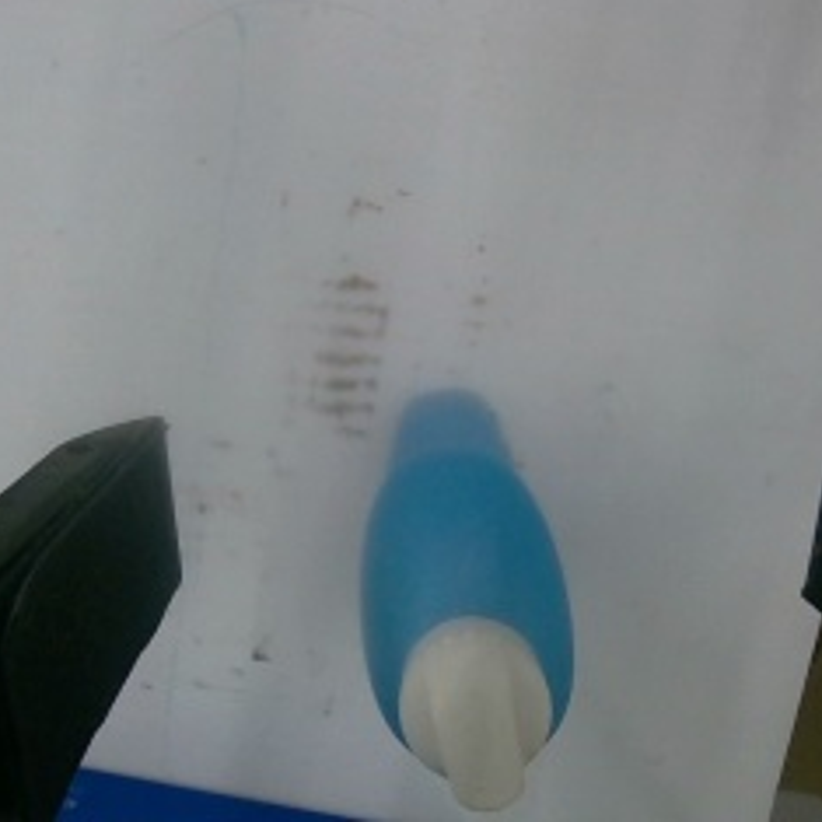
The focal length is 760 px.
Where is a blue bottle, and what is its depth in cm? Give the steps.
Position in the image: (463, 585)
Opposite edges: (365, 601), (564, 601)
Size in pixels = 564 − 365 = 199 px
True size ≈ 5.1 cm
Distance from the camera = focal length × true size / size in pixels = 760 × 5.1 / 199 = 19.5 cm
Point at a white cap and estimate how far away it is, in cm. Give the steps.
Position in the image: (473, 690)
Opposite edges: (421, 640), (527, 761)
Size in pixels = √((527 − 421)² + (761 − 640)²) = 161 px
True size ≈ 3.3 cm
Distance from the camera = focal length × true size / size in pixels = 760 × 3.3 / 161 = 15.6 cm
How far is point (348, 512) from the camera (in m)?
0.348
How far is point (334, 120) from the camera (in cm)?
32.5
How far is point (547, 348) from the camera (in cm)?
33.6
